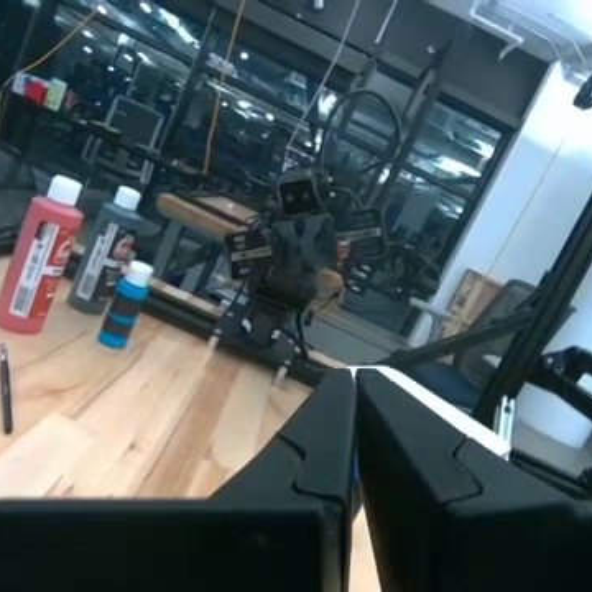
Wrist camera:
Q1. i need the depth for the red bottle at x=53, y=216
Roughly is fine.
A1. Roughly 52 cm

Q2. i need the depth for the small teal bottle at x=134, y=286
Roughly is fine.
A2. Roughly 60 cm

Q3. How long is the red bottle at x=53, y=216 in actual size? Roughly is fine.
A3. Roughly 17 cm

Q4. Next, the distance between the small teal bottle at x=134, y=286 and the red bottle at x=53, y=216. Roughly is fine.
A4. Roughly 12 cm

